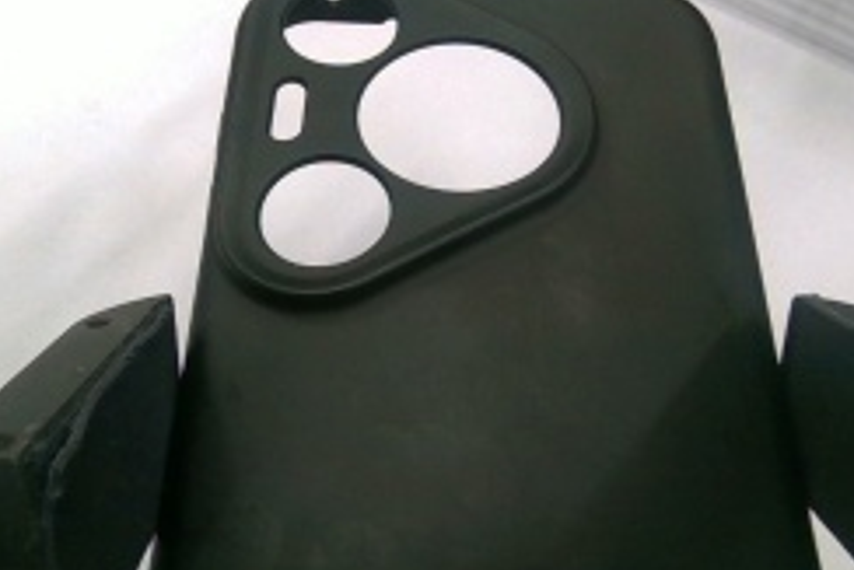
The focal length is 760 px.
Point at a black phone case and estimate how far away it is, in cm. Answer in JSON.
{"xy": [488, 557], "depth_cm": 8.6}
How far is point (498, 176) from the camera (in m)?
0.211
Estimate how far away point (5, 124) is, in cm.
19.5
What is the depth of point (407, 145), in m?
0.212
